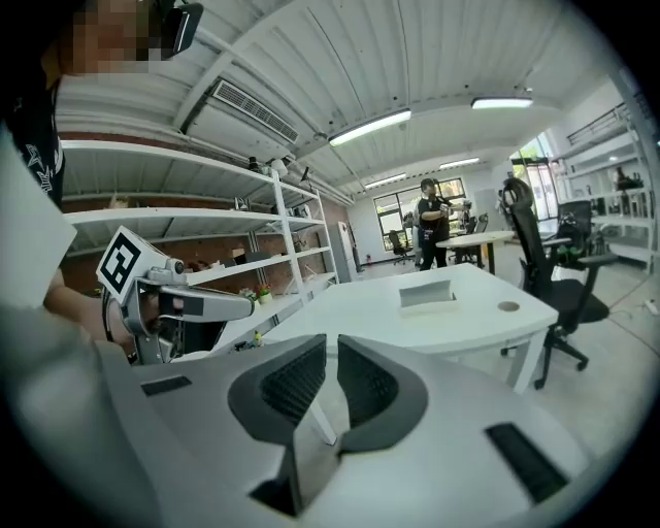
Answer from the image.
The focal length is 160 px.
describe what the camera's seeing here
A fisheye view over a gripper's black jaws shows a bright workshop with white shelves, white tables, black office chairs, a person at the left edge holding a device with a square marker, and another person standing further back.

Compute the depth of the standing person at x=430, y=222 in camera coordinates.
1.95 m.

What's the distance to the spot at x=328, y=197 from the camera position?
4.54 m.

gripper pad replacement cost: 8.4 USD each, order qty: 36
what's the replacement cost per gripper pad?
8.4 USD each

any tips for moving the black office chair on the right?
Hold it by the backrest and roll it slowly on its casters, keeping clear of the table leg.

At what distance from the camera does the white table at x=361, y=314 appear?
0.52 m.

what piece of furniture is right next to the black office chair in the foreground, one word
Table

